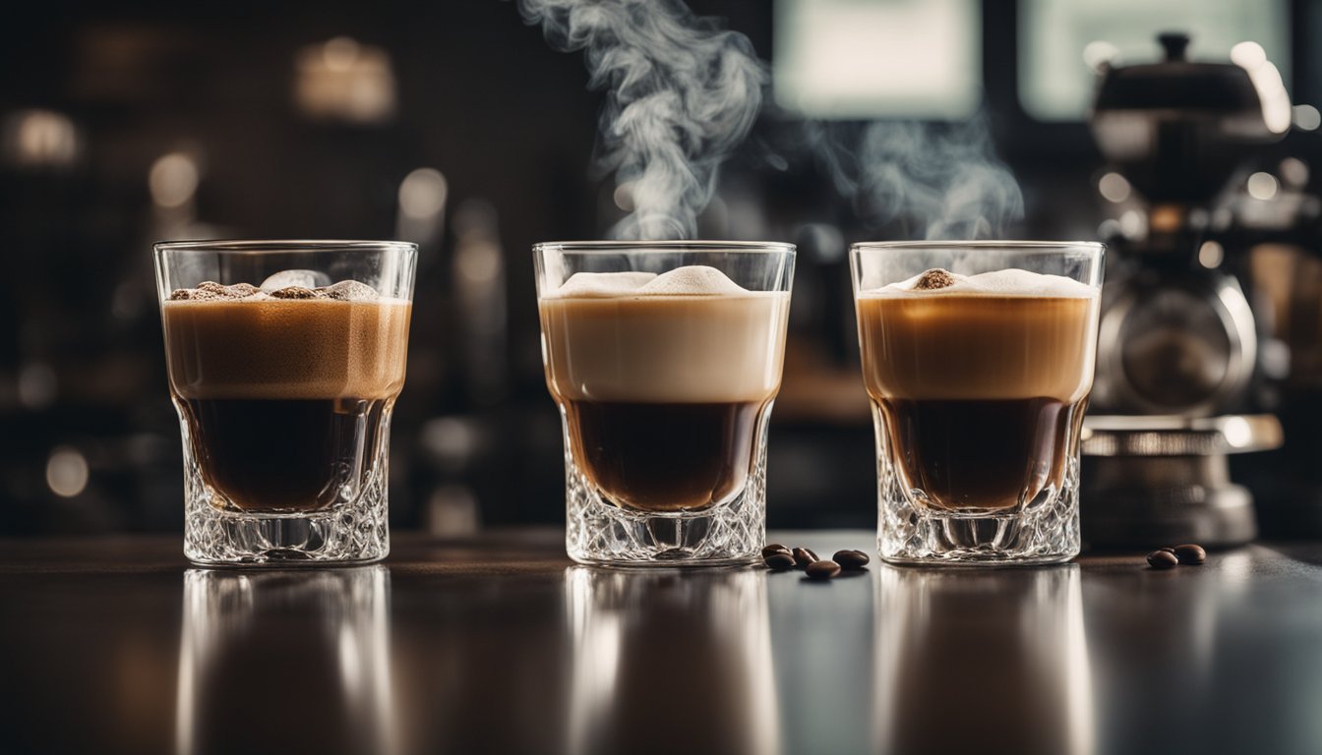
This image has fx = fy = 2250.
Operator: Could you estimate how far the glass of layered coffee at pixel 664,393 is from the camera?
(A) 126.4 cm (B) 68.6 cm (C) 20.2 cm (D) 37.2 cm
Robot: (B)
Operator: Along the viewing direction, how far away is the clear drinking glass at pixel 284,391?
(A) 68.7 cm (B) 35.6 cm
Robot: (A)
Operator: What's the z-distance of the spot at 1120,406 from the camera?
(A) 76.6 cm (B) 111.4 cm
Robot: (A)
Operator: What's the distance between the clear drinking glass at pixel 284,391 and the glass of layered coffee at pixel 664,393?
(A) 6.8 cm (B) 11.6 cm
Robot: (B)
